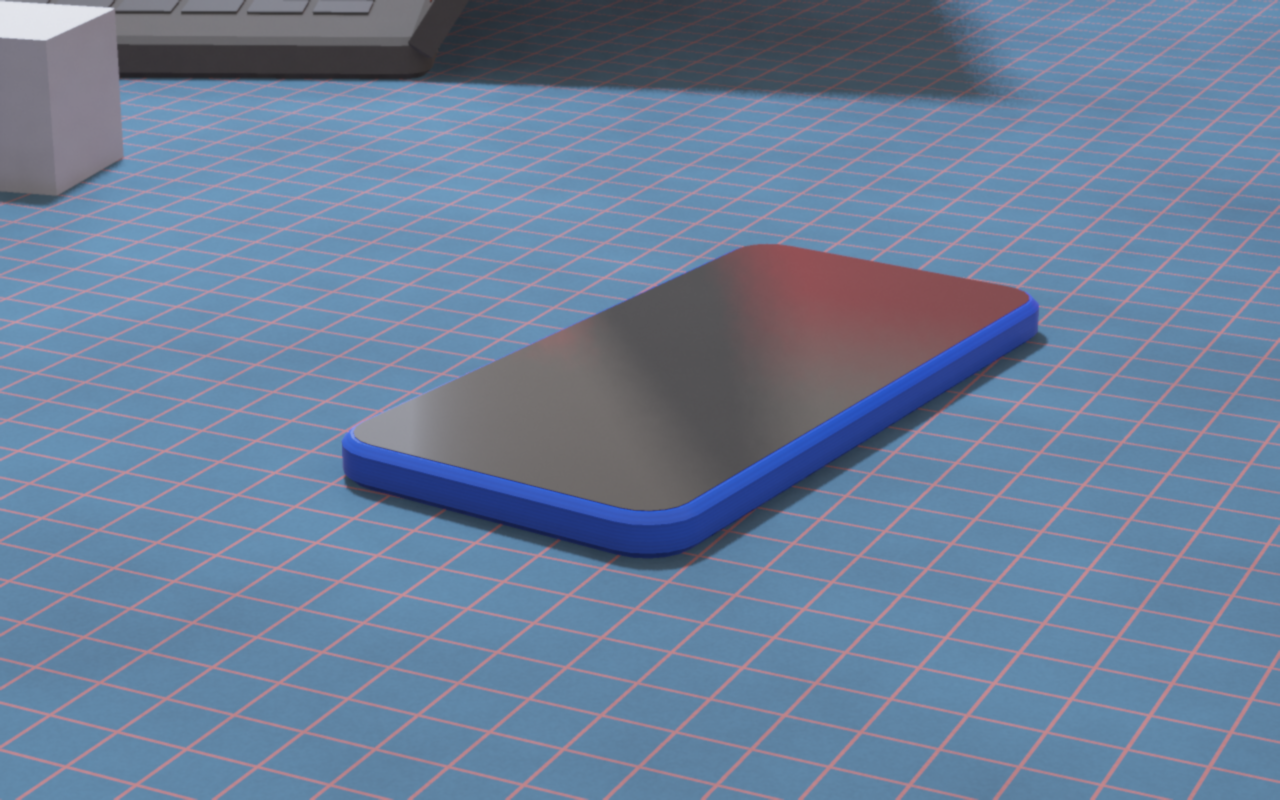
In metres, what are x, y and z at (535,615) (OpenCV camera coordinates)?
(-0.016, 0.033, 0.415)

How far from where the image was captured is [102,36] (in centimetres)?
65.4

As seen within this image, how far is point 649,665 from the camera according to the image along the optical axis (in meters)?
0.40

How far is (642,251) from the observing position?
0.60 meters

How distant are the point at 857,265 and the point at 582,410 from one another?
10.4 centimetres

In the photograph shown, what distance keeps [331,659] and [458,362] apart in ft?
0.44

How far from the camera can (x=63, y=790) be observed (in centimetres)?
36.1

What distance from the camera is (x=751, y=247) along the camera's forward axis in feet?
1.88

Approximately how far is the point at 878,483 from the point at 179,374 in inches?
5.57

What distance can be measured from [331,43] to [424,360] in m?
0.24

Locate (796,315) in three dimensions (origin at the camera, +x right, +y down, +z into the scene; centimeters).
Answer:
(3.1, -1.7, 52.8)

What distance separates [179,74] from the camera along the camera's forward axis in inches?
29.56

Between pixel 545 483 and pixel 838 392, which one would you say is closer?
pixel 545 483

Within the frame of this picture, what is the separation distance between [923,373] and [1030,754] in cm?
13.9

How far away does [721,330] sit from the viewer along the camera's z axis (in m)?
0.52

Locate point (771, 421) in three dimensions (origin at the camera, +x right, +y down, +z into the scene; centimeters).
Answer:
(2.3, 0.4, 47.2)

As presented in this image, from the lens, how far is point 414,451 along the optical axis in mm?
457

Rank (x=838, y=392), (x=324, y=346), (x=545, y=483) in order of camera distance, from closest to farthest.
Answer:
(x=545, y=483)
(x=838, y=392)
(x=324, y=346)

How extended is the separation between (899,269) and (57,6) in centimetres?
23.3

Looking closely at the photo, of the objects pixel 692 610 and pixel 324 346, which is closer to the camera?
pixel 692 610

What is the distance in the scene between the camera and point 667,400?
0.48 metres

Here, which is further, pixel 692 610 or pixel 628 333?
pixel 628 333

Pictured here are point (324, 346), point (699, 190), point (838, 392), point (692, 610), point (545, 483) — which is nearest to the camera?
point (692, 610)
